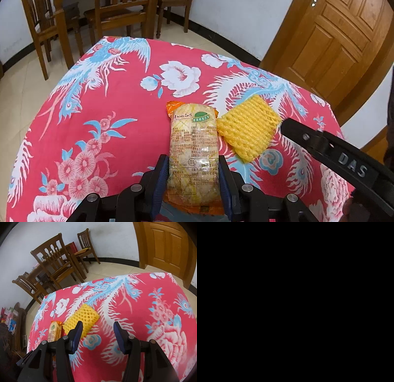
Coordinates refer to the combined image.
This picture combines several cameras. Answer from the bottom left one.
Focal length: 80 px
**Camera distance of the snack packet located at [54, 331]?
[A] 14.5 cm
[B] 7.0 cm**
[A]

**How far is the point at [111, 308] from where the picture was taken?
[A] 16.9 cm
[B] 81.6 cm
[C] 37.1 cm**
[A]

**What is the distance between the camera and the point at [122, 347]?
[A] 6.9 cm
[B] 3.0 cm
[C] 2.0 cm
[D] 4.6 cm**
[A]

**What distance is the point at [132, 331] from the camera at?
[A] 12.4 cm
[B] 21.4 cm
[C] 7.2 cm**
[A]

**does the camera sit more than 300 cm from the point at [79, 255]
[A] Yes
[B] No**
[B]

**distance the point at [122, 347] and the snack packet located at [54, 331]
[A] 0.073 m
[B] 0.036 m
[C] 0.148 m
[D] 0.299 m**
[C]

